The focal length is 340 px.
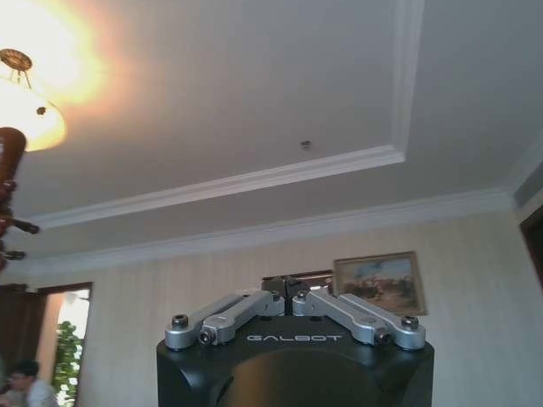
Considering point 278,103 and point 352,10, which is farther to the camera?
point 278,103

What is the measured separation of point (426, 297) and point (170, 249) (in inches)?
115.81

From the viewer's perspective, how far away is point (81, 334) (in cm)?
429.7

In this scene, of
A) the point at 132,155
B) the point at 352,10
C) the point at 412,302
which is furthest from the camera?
the point at 412,302

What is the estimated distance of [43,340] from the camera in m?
4.493

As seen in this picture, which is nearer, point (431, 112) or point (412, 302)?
point (431, 112)

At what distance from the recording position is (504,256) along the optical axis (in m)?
3.198

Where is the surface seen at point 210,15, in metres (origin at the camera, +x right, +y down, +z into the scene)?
(-0.288, -0.890, 1.614)

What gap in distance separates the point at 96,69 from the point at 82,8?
37.9cm

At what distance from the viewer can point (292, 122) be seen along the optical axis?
2.433 metres

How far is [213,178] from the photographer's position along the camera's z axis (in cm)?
313.7

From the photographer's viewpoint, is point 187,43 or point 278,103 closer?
point 187,43

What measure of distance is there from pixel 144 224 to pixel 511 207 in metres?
3.720

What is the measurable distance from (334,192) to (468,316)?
64.87 inches

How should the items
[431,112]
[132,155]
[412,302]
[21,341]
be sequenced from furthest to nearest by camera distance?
[21,341] → [412,302] → [132,155] → [431,112]

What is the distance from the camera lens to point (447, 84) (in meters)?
1.985

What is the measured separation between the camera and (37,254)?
4.513 m

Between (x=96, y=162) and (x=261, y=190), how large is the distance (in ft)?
4.564

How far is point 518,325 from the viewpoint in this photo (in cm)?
297.2

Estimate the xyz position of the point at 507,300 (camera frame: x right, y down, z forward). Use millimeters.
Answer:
(2110, 870, 3063)

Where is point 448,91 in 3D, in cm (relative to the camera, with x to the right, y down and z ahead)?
(105.1, -66.6, 204.3)

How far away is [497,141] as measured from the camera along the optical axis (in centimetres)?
259.4

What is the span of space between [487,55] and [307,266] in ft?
8.208
